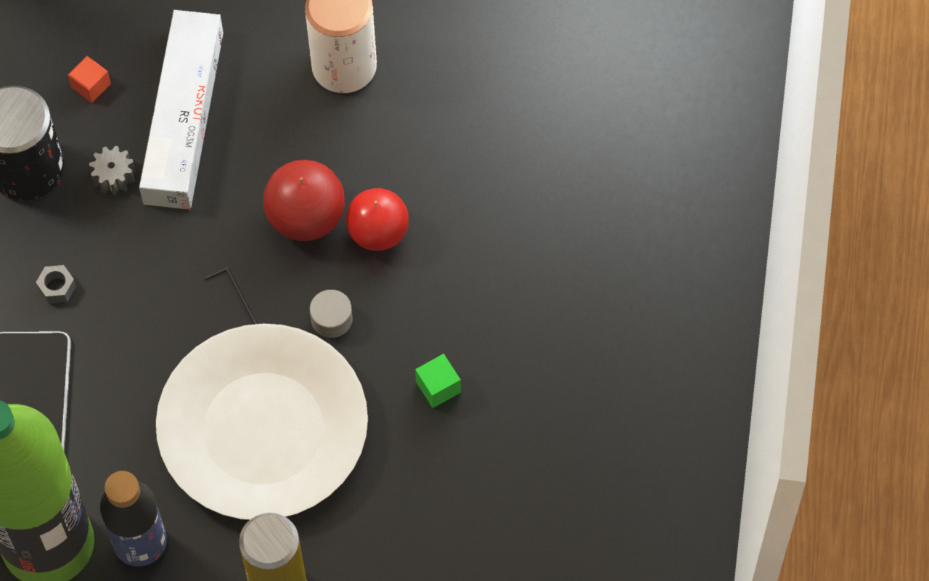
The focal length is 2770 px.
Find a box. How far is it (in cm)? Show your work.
Position in the image: (181, 110)
Opposite edges: (163, 206), (199, 12)
Apparent size = sqrt((199 - 163)^2 + (206 - 12)^2) = 197 px
Actual size ≈ 20.9 cm
Depth = focal length * actual size / apparent size = 2770 * 20.9 / 197 = 293.9 cm
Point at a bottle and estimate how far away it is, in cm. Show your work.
Position in the image: (133, 522)
Opposite edges: (107, 529), (159, 512)
Apparent size = sqrt((159 - 107)^2 + (529 - 512)^2) = 55 px
Actual size ≈ 4.9 cm
Depth = focal length * actual size / apparent size = 2770 * 4.9 / 55 = 246.8 cm
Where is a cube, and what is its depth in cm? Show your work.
Position in the image: (89, 79)
Opposite edges: (76, 66), (102, 92)
Apparent size = sqrt((102 - 76)^2 + (92 - 66)^2) = 37 px
Actual size ≈ 3.6 cm
Depth = focal length * actual size / apparent size = 2770 * 3.6 / 37 = 269.5 cm
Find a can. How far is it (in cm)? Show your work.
Position in the image: (342, 43)
Opposite edges: (310, 48), (374, 43)
Apparent size = sqrt((374 - 310)^2 + (48 - 43)^2) = 64 px
Actual size ≈ 6.4 cm
Depth = focal length * actual size / apparent size = 2770 * 6.4 / 64 = 277.0 cm
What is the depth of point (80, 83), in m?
2.784
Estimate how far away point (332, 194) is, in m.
2.691
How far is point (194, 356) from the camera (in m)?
2.663
